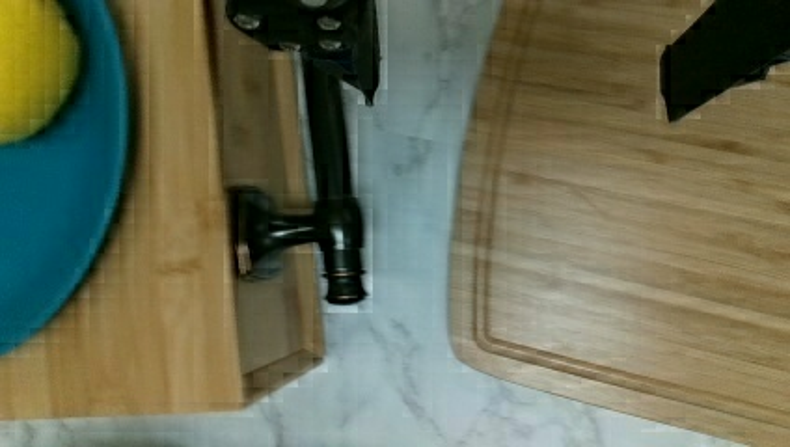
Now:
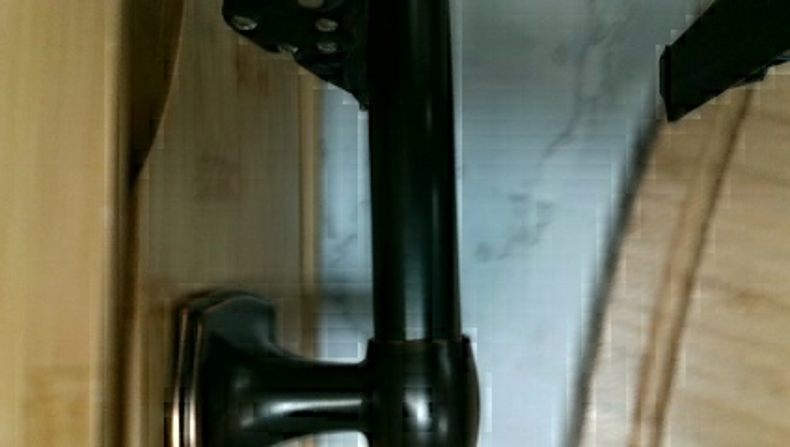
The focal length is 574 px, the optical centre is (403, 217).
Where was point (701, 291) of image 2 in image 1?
[503, 176]
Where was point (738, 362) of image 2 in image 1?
[523, 210]
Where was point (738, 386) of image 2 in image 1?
[524, 222]
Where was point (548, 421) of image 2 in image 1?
[437, 257]
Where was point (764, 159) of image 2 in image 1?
[530, 105]
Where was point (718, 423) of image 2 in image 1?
[515, 242]
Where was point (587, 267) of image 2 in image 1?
[451, 173]
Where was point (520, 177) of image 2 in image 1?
[412, 128]
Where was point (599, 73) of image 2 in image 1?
[449, 66]
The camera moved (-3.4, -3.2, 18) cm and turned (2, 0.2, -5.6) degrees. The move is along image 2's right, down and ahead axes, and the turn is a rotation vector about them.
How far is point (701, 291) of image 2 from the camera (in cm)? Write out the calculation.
Same point in image 1: (503, 176)
Lens distortion: small
With the camera's turn undone = (503, 176) rotated by (-2, -0.2, 5.6) degrees = (503, 206)
Parallax in x = 503 - 701 = -198 px
Pixels from centre = 503 - 403 = 100 px
Depth = (focal length * move right - pixels from centre * move ahead) / parallax = (574 * (-3.4) - 100 * 18) / (-198) = (-1951.6 - 1800) / (-198) = -3751.6 / (-198) = 18.9 cm
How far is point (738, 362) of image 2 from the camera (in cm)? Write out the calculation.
Same point in image 1: (523, 210)
Lens distortion: small
With the camera's turn undone = (523, 210) rotated by (-2, -0.2, 5.6) degrees = (520, 242)
Parallax in x = 520 - 738 = -218 px
Pixels from centre = 520 - 403 = 117 px
Depth = (focal length * move right - pixels from centre * move ahead) / parallax = (574 * (-3.4) - 117 * 18) / (-218) = (-1951.6 - 2106) / (-218) = -4057.6 / (-218) = 18.6 cm
